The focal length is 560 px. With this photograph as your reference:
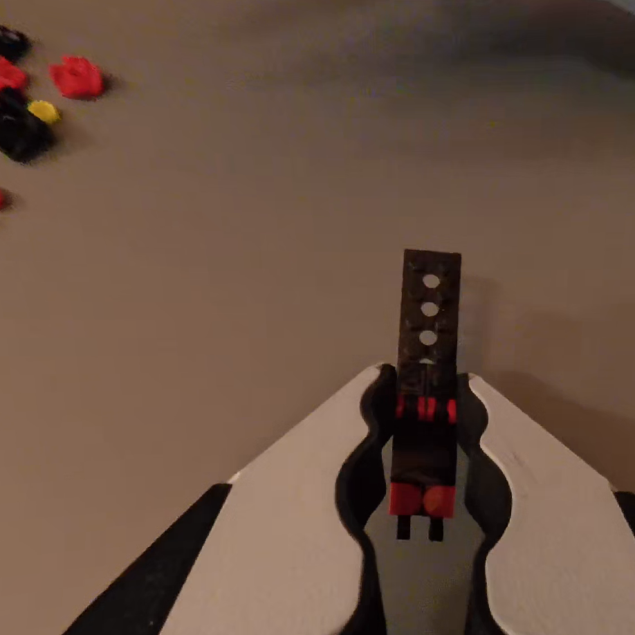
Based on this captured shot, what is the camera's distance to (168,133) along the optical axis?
0.763 feet

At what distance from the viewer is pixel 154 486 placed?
0.528 ft

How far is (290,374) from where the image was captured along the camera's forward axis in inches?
7.08

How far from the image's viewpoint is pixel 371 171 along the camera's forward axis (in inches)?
8.91

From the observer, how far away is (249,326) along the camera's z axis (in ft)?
0.621

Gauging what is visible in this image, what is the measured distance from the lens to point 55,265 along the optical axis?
20.1 cm

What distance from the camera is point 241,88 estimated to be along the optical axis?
247 mm

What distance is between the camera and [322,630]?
6.5 centimetres

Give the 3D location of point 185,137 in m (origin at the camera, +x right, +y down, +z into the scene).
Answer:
(-0.042, -0.059, 0.232)

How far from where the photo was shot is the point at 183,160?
0.742ft
